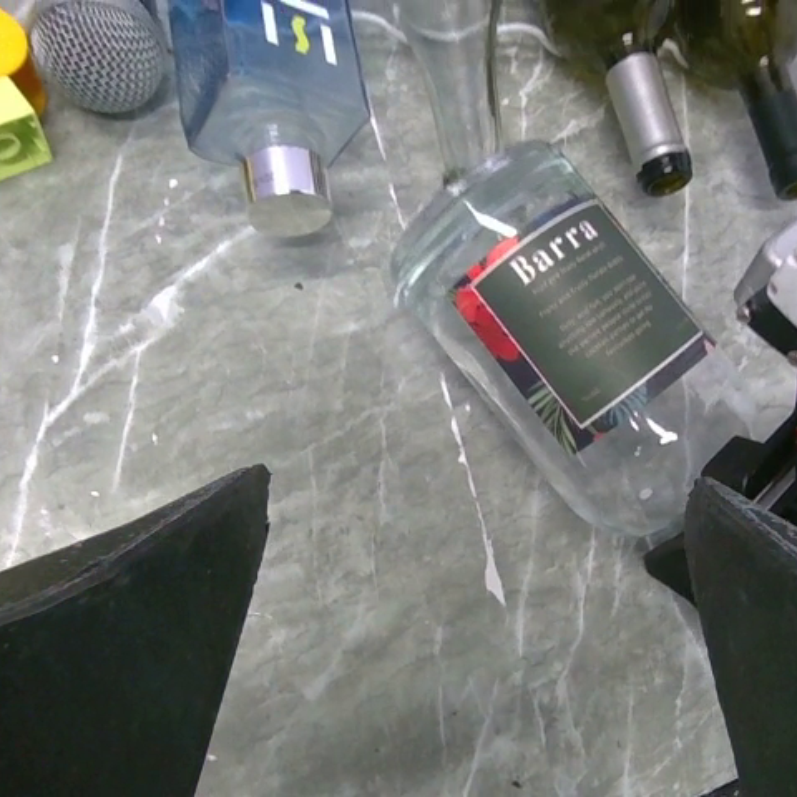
Checking the dark green wine bottle at pixel 738,34 against the silver cap at pixel 284,170, the farther from the camera turns out to be the dark green wine bottle.
Measured across, the silver cap at pixel 284,170 comes to 3 centimetres.
